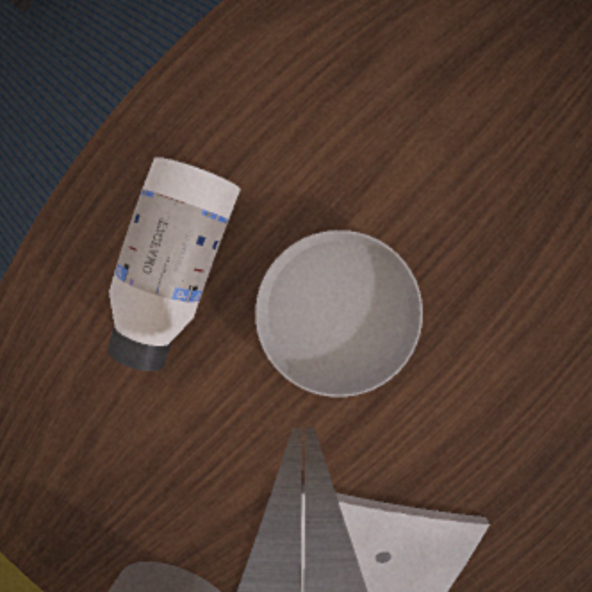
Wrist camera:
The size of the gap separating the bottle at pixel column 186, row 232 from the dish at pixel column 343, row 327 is 2.5cm.
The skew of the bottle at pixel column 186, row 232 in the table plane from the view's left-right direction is 69 degrees.
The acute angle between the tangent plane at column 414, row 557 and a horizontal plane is 0 degrees.
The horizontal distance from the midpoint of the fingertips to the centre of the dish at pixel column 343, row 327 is 3.9cm.
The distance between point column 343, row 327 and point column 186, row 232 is 8.6cm.
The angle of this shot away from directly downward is 6 degrees.
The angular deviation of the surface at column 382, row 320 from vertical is 90 degrees.
